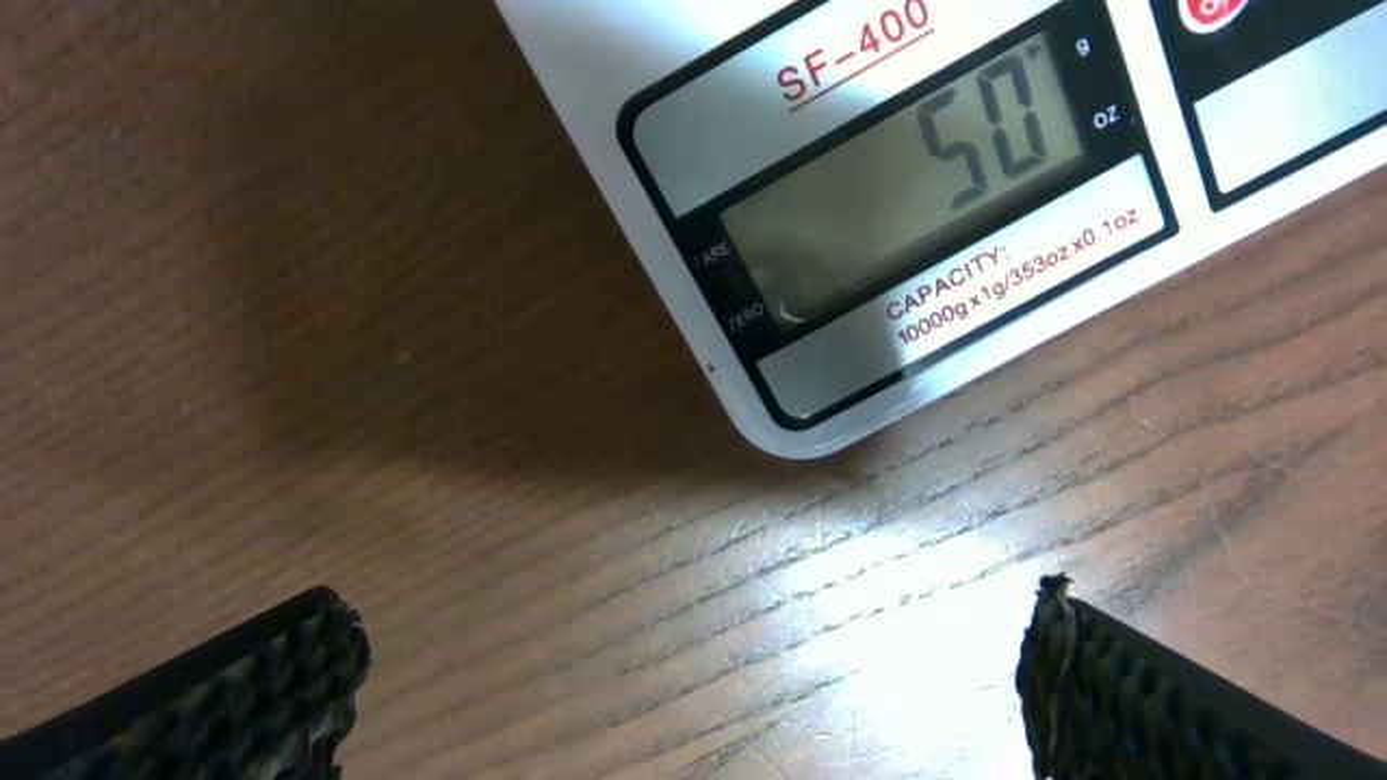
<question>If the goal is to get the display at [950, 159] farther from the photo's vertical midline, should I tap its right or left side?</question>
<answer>Left.</answer>
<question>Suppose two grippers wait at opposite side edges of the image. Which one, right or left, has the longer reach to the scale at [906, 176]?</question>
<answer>Left.</answer>
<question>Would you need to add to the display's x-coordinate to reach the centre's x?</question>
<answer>No.</answer>
